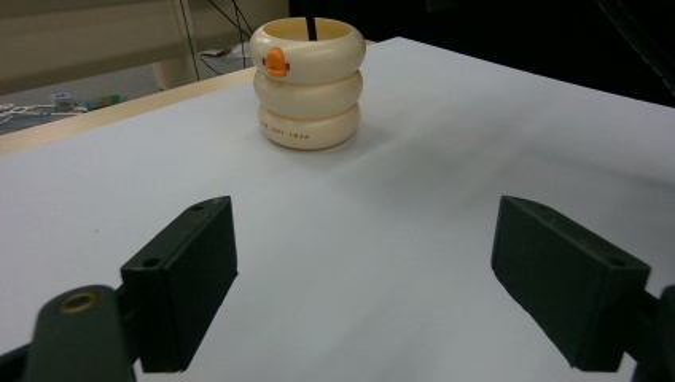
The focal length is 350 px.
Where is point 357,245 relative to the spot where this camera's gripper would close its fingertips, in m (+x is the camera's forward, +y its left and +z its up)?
(0.128, -0.004, -0.031)

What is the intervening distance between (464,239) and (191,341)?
0.214 m

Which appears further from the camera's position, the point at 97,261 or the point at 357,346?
the point at 97,261

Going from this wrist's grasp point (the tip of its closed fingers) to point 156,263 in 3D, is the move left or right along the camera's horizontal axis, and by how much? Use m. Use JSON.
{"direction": "left", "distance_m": 0.045}

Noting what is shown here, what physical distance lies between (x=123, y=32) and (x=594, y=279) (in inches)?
66.88

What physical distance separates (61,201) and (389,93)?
0.362 meters

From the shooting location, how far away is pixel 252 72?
547 millimetres

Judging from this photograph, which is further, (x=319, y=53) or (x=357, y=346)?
(x=319, y=53)

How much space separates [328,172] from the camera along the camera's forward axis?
0.308 m

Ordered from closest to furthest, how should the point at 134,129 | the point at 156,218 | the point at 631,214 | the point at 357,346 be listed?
the point at 357,346, the point at 156,218, the point at 631,214, the point at 134,129

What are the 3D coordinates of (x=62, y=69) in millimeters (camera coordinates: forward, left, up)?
(1296, 1039, 462)

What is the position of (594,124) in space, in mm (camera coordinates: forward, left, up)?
(394, -295, 76)

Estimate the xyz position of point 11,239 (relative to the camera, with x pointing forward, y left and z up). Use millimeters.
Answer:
(235, 223, -33)

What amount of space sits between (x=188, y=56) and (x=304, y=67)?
1.503m

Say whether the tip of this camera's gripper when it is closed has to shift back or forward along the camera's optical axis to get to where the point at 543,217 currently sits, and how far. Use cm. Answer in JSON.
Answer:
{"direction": "back", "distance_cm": 2.8}

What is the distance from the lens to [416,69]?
0.517 metres

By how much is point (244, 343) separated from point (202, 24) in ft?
5.284

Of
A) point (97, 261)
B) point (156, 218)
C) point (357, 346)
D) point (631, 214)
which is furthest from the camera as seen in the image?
point (631, 214)

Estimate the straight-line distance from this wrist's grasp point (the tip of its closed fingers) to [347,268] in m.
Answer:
0.121

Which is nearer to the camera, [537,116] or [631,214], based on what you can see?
[631,214]

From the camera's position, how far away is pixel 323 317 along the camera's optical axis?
0.198 meters

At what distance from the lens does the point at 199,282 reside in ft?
0.253

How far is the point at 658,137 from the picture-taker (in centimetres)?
37.2

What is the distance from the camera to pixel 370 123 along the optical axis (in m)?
0.381

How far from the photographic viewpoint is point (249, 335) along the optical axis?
0.617 feet

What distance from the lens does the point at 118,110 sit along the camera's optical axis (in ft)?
1.430

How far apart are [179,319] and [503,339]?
7.25 inches
